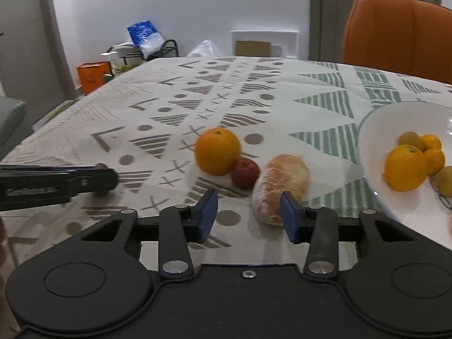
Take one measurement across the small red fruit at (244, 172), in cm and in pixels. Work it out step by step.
Actual size: about 2.4 cm
Edge pixels: (237, 187), (252, 160)
Apparent size = sqrt((252 - 237)^2 + (187 - 160)^2) = 31 px
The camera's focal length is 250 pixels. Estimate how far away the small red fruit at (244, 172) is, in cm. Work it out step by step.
Depth = focal length * actual size / apparent size = 250 * 2.4 / 31 = 19.4 cm
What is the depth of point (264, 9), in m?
1.499
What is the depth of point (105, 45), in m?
1.988
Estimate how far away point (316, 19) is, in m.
1.430
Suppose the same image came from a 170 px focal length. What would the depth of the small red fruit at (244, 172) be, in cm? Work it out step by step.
Depth = focal length * actual size / apparent size = 170 * 2.4 / 31 = 13.2 cm
